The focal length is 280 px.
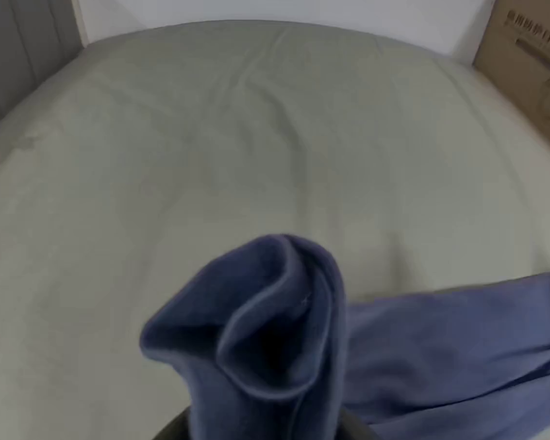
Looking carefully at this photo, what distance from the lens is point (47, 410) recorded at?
12.4 cm

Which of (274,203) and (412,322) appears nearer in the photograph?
(412,322)

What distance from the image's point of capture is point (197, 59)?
1.654ft

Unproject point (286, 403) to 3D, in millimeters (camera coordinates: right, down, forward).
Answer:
(4, 55, 70)

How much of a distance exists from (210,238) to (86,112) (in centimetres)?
35.4

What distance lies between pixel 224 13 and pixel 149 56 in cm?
40.4

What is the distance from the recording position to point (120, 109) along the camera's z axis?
37.3 centimetres

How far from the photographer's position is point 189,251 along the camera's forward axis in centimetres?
22.6

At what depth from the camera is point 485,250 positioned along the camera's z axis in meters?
0.25

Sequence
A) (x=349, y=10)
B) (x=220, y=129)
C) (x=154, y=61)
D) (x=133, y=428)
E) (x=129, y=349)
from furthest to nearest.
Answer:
(x=349, y=10)
(x=154, y=61)
(x=220, y=129)
(x=129, y=349)
(x=133, y=428)

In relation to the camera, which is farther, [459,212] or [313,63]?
[313,63]

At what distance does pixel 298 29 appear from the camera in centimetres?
71.0

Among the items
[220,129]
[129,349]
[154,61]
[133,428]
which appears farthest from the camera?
[154,61]

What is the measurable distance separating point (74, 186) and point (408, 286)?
0.37 meters

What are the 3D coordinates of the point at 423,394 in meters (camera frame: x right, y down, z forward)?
(0.104, 0.117, 0.146)

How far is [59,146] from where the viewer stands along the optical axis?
0.32 meters

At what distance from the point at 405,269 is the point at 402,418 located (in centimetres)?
13.0

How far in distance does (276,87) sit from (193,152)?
0.670 feet

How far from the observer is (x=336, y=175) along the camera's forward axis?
0.30m

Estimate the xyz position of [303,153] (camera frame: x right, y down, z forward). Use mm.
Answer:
(33, -78, 315)

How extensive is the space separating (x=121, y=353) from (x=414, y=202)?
316mm

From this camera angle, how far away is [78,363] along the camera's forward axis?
0.15m
